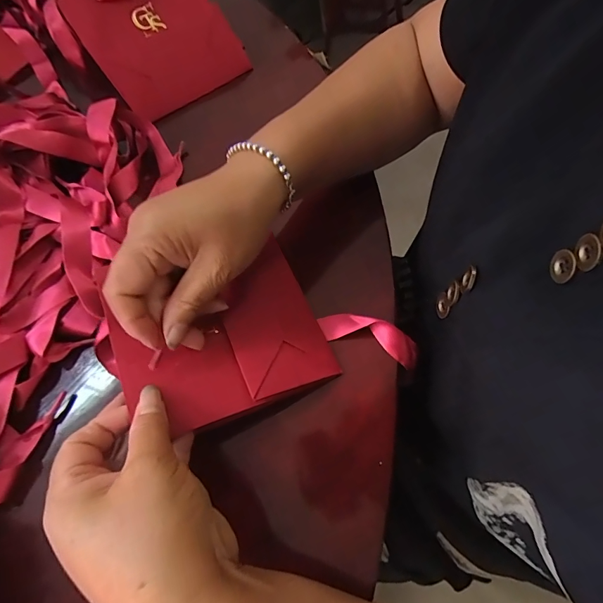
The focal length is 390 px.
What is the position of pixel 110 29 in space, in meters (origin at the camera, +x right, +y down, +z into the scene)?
(-0.191, -0.274, 0.402)

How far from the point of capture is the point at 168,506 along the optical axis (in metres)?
0.178

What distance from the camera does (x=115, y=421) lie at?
0.239 meters

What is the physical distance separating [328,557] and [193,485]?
0.421 feet

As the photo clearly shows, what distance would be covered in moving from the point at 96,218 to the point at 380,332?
0.243 meters

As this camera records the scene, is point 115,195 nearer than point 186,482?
No

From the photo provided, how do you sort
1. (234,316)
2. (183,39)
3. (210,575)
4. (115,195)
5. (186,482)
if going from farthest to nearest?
(183,39) > (115,195) > (234,316) > (186,482) > (210,575)

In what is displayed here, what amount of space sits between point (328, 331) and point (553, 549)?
0.181 meters

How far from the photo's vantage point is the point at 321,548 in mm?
267

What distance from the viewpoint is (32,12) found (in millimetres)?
448

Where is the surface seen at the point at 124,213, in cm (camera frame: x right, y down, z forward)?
(-15.2, -7.6, 34.6)

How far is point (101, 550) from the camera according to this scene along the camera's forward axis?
17.0 cm

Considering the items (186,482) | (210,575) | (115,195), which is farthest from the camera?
(115,195)

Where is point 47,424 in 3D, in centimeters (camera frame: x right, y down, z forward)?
(-17.7, 8.6, 28.6)

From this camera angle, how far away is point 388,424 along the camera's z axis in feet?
0.892

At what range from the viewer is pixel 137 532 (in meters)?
0.168

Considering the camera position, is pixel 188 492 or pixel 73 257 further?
pixel 73 257

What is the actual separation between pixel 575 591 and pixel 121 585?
7.82 inches

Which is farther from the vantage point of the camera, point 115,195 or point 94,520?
point 115,195

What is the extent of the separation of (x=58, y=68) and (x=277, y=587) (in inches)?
23.68

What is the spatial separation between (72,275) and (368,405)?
0.240 metres

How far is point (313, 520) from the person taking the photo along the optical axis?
0.276 metres

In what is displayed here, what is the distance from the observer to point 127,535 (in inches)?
6.64
